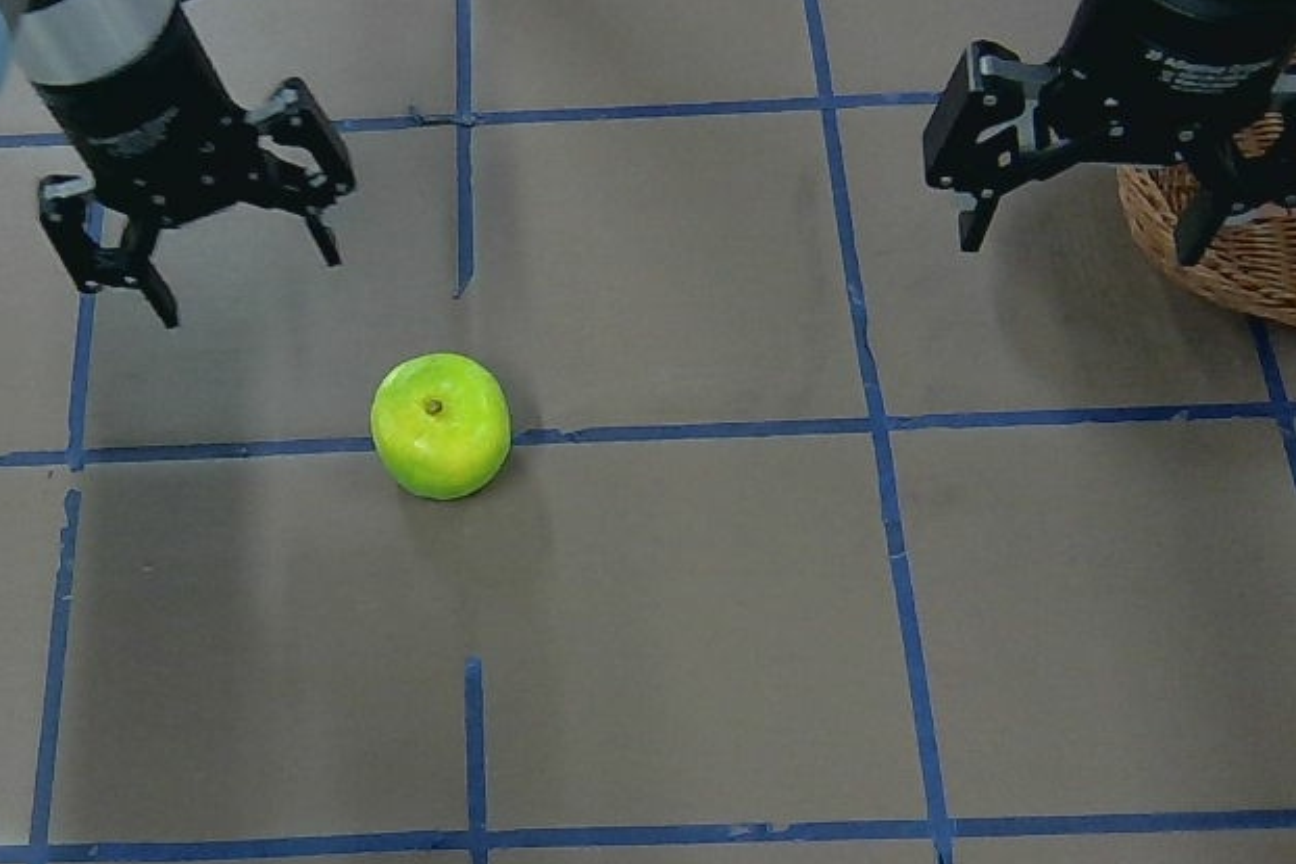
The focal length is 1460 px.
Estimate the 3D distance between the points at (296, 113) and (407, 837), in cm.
38.7
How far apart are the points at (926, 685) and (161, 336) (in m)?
0.51
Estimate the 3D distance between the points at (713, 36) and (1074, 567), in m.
0.43
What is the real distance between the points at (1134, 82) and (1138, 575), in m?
0.40
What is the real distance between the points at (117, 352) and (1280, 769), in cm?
71.0
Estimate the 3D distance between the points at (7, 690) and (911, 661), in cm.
51.2
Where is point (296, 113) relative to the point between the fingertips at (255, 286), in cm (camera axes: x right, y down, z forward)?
3.1, -6.9, -9.4
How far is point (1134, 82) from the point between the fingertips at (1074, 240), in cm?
13.0
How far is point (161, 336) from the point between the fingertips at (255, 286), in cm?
17.2
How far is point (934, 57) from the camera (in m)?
0.98
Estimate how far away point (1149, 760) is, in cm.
78.3
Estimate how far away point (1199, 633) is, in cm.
81.1
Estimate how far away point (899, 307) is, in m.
0.91
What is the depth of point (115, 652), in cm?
83.9
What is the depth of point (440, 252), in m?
0.94
